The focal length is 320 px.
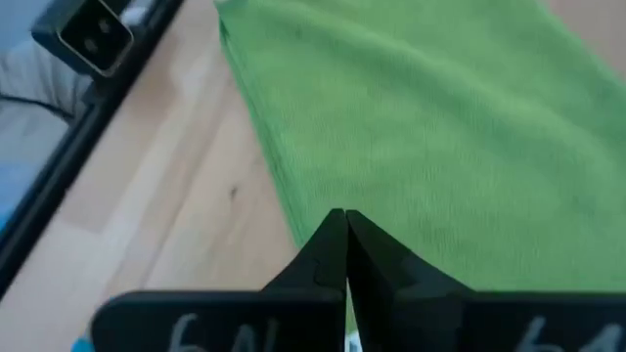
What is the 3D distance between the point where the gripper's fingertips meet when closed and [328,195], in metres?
0.068

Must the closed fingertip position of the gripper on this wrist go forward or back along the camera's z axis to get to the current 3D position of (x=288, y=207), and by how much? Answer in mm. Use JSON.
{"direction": "forward", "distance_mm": 73}

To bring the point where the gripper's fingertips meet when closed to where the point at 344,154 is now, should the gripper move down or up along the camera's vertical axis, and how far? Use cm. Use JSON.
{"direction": "up", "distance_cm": 3.1}

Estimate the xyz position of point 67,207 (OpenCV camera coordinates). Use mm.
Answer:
(-170, 22, 214)

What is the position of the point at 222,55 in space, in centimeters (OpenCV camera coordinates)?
(-7.2, -9.2, 24.2)

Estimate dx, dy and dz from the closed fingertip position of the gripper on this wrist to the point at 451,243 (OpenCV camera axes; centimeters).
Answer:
(5.8, 1.6, 5.0)

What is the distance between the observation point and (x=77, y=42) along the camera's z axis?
0.211 meters

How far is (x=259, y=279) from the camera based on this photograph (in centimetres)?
17.2

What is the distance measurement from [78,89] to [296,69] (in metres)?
0.174

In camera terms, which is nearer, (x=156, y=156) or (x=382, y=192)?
(x=382, y=192)

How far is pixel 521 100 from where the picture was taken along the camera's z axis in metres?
0.182

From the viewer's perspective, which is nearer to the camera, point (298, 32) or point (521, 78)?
point (521, 78)

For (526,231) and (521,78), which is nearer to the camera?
(526,231)

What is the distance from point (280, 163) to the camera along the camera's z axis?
0.193 metres

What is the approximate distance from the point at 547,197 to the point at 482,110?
0.191ft

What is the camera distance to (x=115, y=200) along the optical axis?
0.209 meters

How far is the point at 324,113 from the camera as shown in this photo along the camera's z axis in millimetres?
200

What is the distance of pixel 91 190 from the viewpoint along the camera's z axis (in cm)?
21.6

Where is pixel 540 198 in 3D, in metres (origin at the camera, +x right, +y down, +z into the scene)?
(0.114, 0.011, 0.160)

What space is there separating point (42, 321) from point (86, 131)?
12.9 centimetres

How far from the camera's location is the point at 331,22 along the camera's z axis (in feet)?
0.729

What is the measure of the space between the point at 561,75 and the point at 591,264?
0.107 metres

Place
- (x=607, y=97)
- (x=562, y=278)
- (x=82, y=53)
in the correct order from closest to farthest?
(x=562, y=278), (x=607, y=97), (x=82, y=53)

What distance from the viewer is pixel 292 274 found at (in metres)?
0.064

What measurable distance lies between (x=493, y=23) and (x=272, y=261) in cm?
20.4

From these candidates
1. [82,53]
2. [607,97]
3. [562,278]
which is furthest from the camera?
[82,53]

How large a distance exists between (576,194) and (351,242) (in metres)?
0.142
